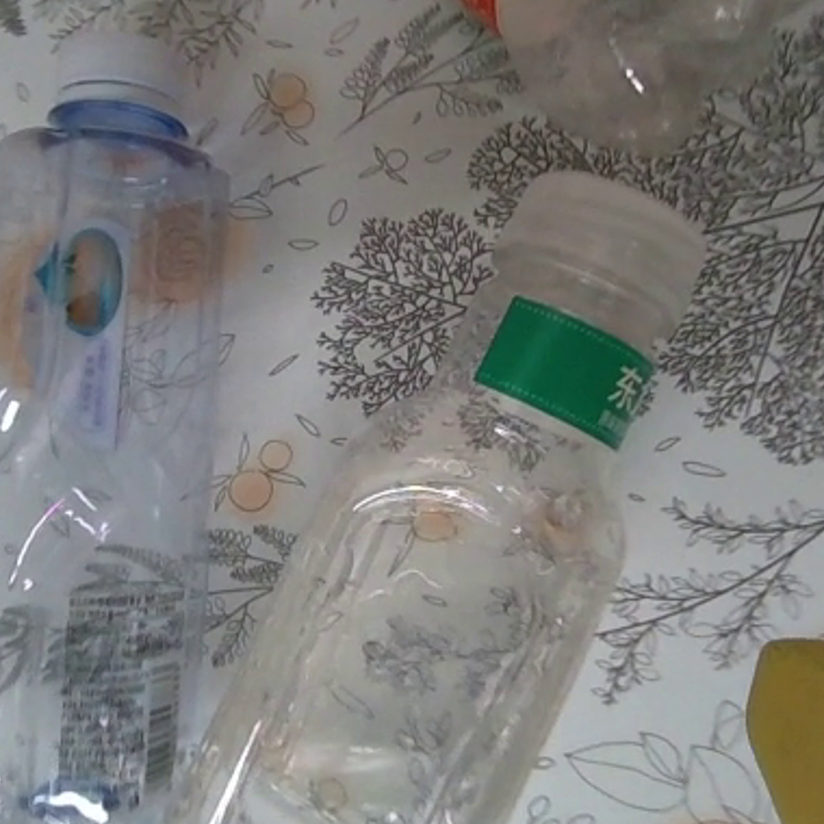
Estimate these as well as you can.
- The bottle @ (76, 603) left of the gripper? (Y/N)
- Y
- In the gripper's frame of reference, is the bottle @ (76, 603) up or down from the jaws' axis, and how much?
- You'd move 2.0 in down.
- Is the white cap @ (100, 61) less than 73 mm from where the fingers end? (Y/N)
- N
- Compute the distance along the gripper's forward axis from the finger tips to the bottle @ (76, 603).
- Looks like 2.8 in.
